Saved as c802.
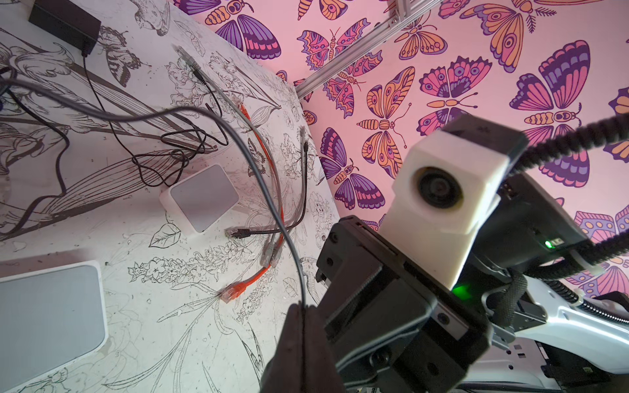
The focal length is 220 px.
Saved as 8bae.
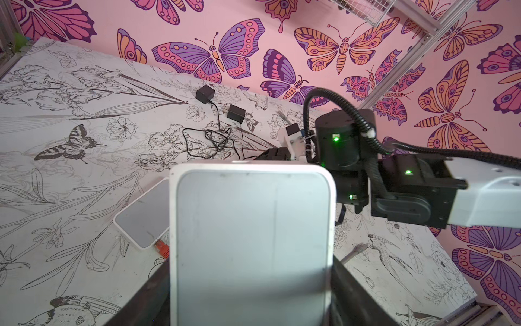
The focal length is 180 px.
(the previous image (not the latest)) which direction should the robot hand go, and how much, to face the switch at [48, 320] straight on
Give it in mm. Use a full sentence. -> The in-plane displacement between the gripper axis and the switch at [48, 320] amounts to 191 millimeters to the left and 69 millimeters down.
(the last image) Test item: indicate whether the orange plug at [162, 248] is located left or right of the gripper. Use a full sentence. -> To reach the orange plug at [162, 248], the hand has to go left.
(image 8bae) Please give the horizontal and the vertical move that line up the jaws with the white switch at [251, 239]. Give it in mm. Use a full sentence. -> In its own frame, the gripper should go toward the white switch at [251, 239] by 1 millimeter to the right and 25 millimeters up.
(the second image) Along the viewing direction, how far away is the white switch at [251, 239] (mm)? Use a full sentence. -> The white switch at [251, 239] appears at a camera distance of 77 millimeters.
